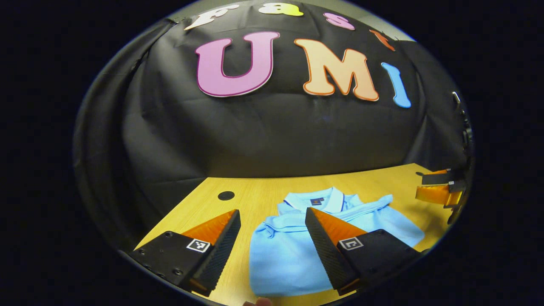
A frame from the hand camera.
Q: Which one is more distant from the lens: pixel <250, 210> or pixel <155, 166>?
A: pixel <155, 166>
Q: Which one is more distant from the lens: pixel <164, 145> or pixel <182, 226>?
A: pixel <164, 145>
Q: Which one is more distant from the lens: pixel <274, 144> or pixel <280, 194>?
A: pixel <274, 144>
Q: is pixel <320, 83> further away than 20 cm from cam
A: yes
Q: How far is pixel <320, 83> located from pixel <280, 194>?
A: 42.5 cm
